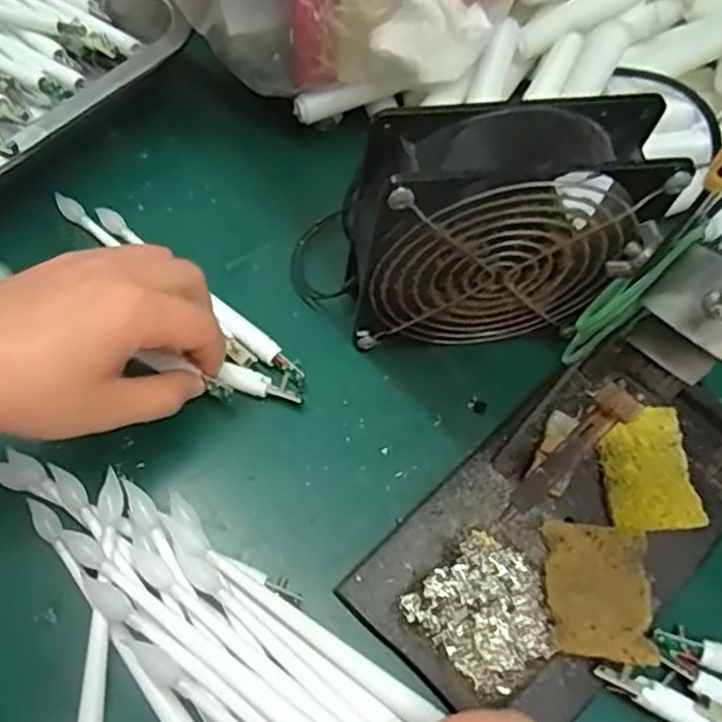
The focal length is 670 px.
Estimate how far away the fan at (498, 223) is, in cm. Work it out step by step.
Endpoints: (352, 183), (688, 183)
Physical span ≈ 14.9 cm
Span in pixels = 688 − 352 = 336 px
Depth = focal length × physical span / span in pixels = 670 × 14.9 / 336 = 29.7 cm
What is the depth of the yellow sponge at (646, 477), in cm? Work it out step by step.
Endpoints: (646, 405), (684, 531)
Physical span ≈ 5.9 cm
Span in pixels = √((684 − 646)² + (531 − 405)²) = 132 px
Depth = focal length × physical span / span in pixels = 670 × 5.9 / 132 = 29.9 cm
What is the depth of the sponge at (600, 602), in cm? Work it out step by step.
Endpoints: (603, 526), (603, 661)
Physical span ≈ 5.6 cm
Span in pixels = 661 − 526 = 135 px
Depth = focal length × physical span / span in pixels = 670 × 5.6 / 135 = 27.8 cm
